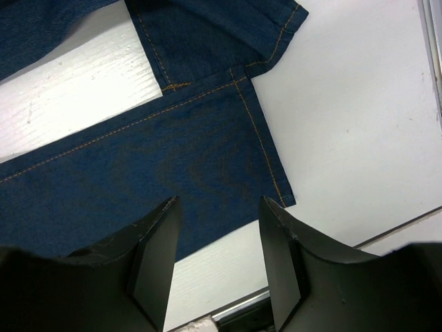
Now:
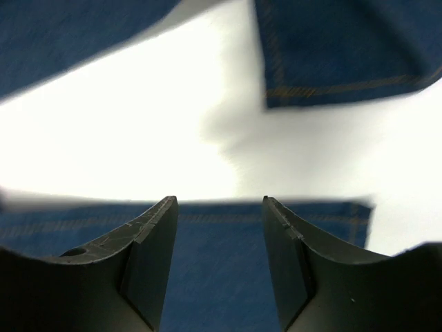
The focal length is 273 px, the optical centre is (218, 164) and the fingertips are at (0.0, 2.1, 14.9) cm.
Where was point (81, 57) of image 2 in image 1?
[5, 75]
